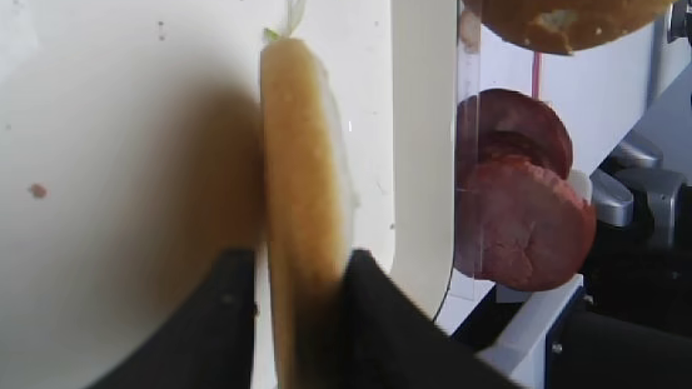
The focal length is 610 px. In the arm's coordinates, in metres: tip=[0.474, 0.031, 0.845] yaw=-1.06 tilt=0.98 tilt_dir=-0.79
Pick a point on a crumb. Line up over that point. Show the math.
Crumb: pixel (39, 193)
Where the gripper would land: (111, 246)
Offset right in the picture ≈ -0.018 m
Offset up in the picture ≈ 0.017 m
Picture right, in the arm's axes = (cos(yaw), sin(yaw)) = (cos(-1.06), sin(-1.06)) = (0.489, -0.872)
Picture up, in the arm's axes = (-sin(yaw), cos(yaw)) = (0.872, 0.489)
Move = offset right × picture right + offset up × picture up = -0.018 × (0.489, -0.872) + 0.017 × (0.872, 0.489) = (0.006, 0.024) m
New position = tip + move = (0.474, 0.031) + (0.006, 0.024) = (0.480, 0.055) m
Length of the move = √(0.006² + 0.024²) = 0.025 m
Lined up to begin with (within 0.02 m)? 0.025 ≥ 0.02, so no
